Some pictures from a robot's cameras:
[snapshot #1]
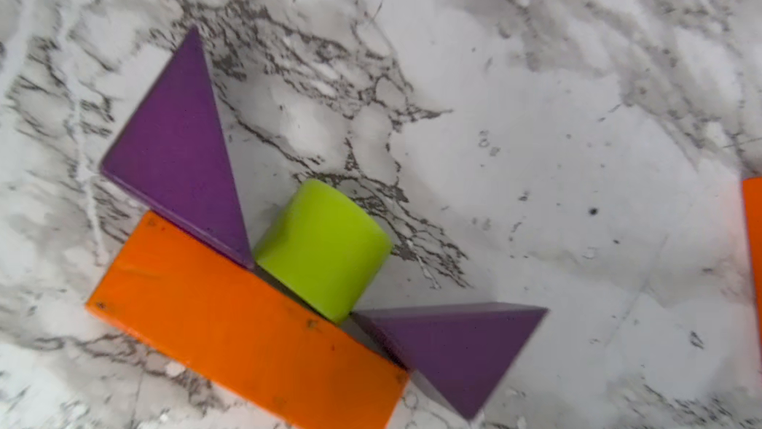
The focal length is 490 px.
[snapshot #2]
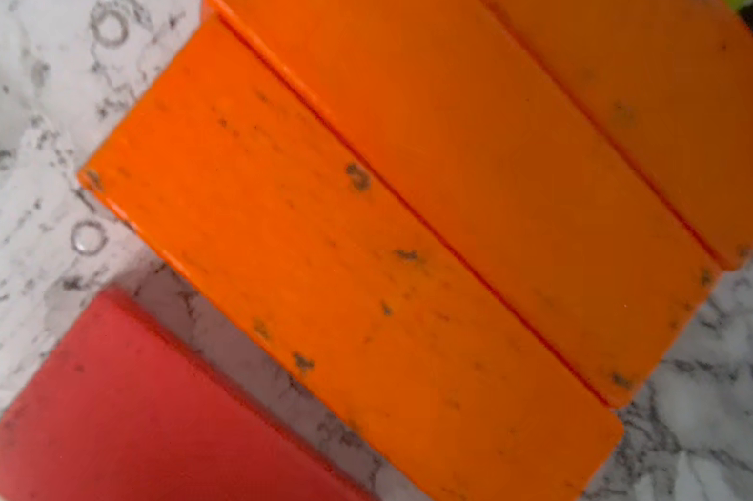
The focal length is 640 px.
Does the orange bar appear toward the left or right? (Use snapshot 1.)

Left.

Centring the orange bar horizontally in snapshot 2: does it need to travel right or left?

Right.

